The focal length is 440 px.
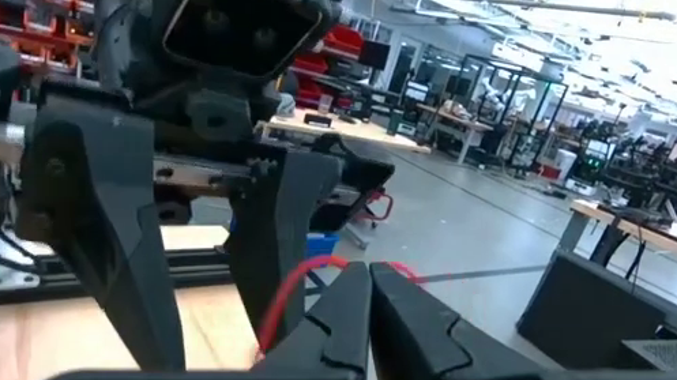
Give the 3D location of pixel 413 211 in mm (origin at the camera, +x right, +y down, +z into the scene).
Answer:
(699, 207, 4169)

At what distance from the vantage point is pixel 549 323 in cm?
238.2

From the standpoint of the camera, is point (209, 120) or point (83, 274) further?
point (209, 120)

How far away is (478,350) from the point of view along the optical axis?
0.063 meters

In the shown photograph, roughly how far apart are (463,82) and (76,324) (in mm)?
5595

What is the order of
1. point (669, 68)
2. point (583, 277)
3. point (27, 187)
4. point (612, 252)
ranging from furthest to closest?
1. point (669, 68)
2. point (612, 252)
3. point (583, 277)
4. point (27, 187)

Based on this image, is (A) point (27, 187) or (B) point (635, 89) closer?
(A) point (27, 187)

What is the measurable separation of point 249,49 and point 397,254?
9.950 ft

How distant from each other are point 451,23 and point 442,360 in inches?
233.58

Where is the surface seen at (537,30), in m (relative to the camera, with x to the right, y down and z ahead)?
(2.331, -1.869, 5.297)

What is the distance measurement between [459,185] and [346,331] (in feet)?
18.078

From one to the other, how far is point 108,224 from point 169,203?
2.15 inches

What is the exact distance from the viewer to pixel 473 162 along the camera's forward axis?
226.41 inches

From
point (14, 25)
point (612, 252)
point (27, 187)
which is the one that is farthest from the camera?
point (612, 252)

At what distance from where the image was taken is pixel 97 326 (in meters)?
0.474

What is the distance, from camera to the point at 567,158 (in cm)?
533.7

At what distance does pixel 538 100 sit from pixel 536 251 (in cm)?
225.1

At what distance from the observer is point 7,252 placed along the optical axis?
0.503m

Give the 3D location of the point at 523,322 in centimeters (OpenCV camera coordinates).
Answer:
(104.8, 75.0, 250.4)

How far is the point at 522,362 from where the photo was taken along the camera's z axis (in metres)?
0.060

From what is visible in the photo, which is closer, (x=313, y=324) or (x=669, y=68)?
(x=313, y=324)

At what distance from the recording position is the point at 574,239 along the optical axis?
7.950 ft

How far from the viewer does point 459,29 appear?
5.469m
